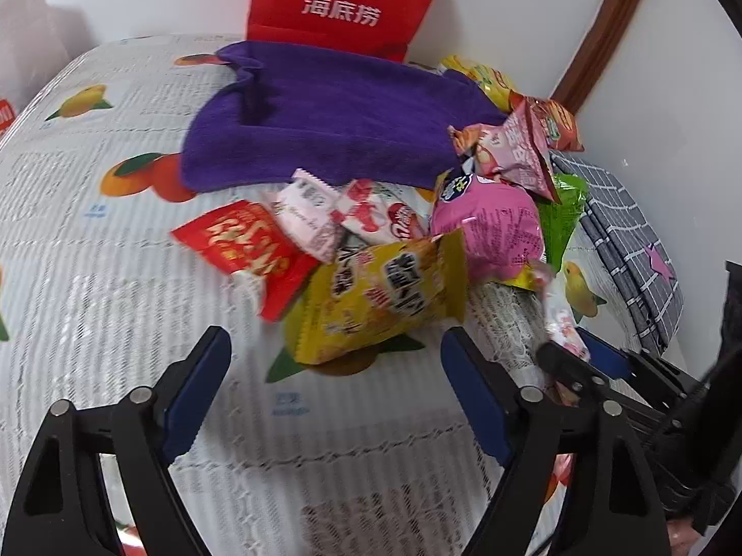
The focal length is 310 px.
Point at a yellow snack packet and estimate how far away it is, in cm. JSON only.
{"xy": [380, 292], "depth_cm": 13.7}
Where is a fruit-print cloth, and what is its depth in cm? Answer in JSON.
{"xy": [357, 455], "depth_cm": 12.3}
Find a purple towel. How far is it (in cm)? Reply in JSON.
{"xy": [340, 117], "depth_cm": 28.9}
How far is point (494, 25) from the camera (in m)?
0.432
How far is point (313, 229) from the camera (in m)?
0.173
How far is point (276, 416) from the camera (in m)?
0.126
